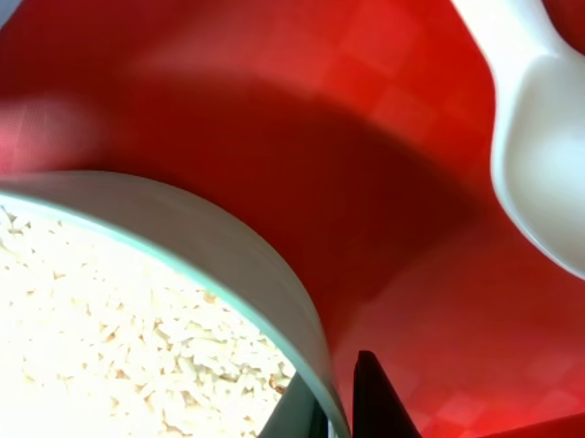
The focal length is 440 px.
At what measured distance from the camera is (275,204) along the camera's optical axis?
10.0 cm

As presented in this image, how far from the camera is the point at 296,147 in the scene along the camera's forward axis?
9.4 centimetres

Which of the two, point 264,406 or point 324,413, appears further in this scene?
point 264,406

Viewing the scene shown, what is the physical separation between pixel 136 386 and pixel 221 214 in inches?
1.90

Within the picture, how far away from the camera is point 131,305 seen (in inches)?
4.06

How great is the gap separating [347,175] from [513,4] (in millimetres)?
45

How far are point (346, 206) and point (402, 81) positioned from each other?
0.098 ft

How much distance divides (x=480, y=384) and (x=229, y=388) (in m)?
0.070

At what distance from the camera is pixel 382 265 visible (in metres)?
0.105

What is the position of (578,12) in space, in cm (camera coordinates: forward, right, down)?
(7.9, 5.6, -4.1)

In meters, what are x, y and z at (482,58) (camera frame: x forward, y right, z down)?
(0.084, 0.038, -0.032)

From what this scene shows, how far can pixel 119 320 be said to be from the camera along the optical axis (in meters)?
0.105

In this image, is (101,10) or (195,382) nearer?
(101,10)

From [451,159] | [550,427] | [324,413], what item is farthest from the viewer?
[550,427]

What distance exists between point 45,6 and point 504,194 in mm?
97

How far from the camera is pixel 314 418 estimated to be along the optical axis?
2.61 inches

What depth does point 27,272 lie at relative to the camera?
102 millimetres

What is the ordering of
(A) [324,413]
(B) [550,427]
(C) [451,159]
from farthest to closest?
(B) [550,427] > (C) [451,159] > (A) [324,413]

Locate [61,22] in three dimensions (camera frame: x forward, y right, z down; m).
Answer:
(0.088, -0.043, -0.037)

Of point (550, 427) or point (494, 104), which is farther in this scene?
point (550, 427)

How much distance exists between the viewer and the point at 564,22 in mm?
80

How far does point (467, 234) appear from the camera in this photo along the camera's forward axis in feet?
0.327

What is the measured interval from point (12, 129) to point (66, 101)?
1.4cm
